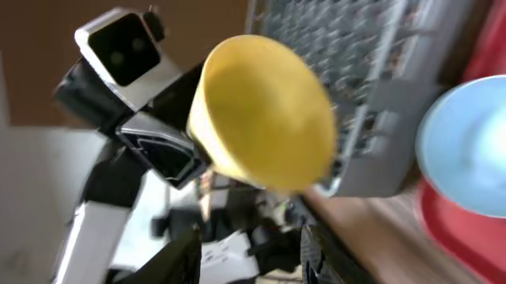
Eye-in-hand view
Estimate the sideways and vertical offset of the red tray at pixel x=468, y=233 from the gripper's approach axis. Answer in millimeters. Right by 232 mm, then down by 131 mm.
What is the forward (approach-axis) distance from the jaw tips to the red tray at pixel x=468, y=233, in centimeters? 13.6 cm.
